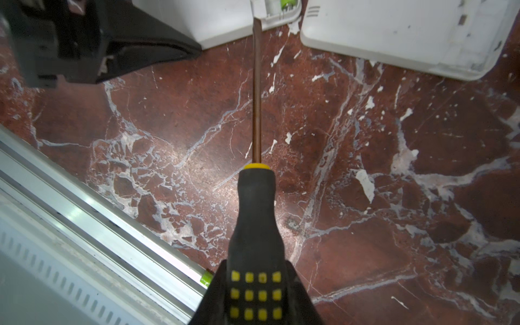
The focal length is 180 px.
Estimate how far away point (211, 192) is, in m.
0.174
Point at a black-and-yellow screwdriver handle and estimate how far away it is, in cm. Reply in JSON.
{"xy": [257, 269], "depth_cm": 6.4}
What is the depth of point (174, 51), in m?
0.140
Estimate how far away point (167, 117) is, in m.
0.170
